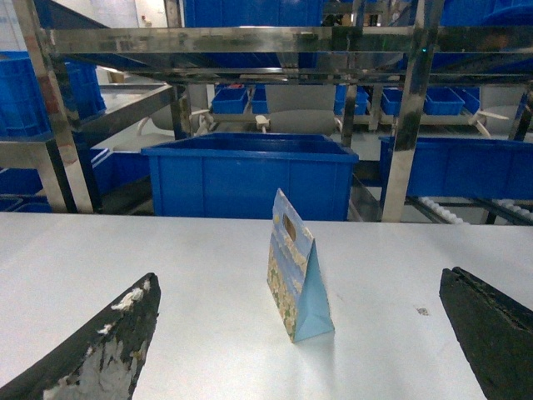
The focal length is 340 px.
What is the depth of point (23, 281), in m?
0.514
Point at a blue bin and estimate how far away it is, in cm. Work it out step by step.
Pixel: (213, 177)
Opposite edges: (152, 174), (351, 178)
Size in the image = √((351 - 152)² + (178 - 174)²) = 199 px
Physical size ≈ 43.1 cm
Distance = focal length × physical size / size in the image = 340 × 43.1 / 199 = 73.6 cm
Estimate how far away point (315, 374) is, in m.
0.374
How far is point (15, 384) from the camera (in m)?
0.061
